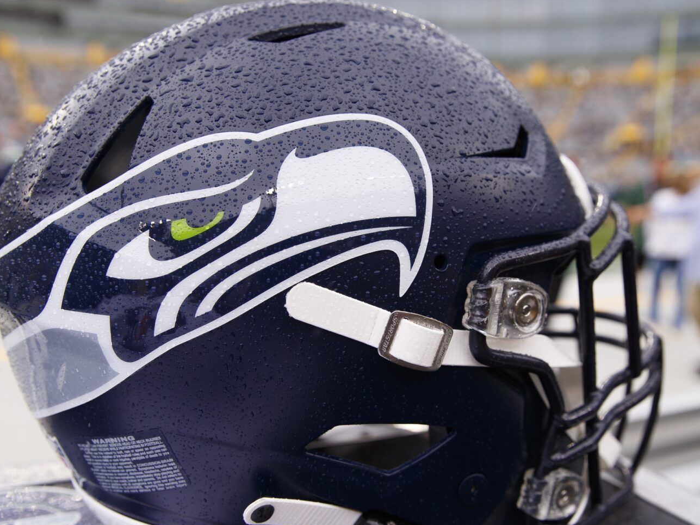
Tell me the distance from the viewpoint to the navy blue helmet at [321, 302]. Somewhere near 39.0cm.
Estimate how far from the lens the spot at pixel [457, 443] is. The depth is 42.7cm.
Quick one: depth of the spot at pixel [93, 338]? 39.7cm, roughly.
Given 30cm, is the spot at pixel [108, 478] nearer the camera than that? No.
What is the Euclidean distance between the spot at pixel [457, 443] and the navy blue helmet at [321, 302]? I'd say 10.2cm.
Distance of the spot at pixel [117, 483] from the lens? It's roughly 42.2cm from the lens.
